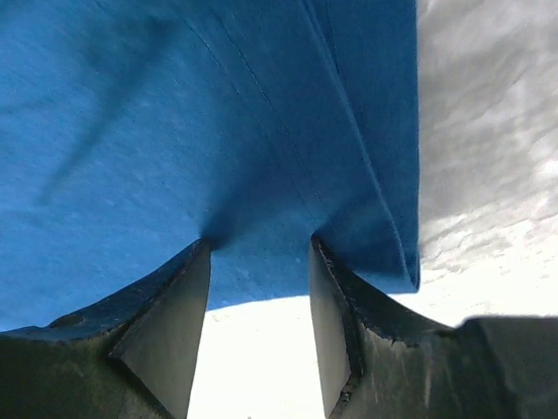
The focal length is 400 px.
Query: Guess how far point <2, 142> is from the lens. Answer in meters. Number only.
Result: 0.122
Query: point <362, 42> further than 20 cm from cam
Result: Nope
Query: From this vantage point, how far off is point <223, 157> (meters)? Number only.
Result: 0.122
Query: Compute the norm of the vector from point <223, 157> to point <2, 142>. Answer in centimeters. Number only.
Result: 7.1
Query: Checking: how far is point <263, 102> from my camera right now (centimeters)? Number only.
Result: 10.7
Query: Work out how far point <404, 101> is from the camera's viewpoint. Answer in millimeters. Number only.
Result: 105
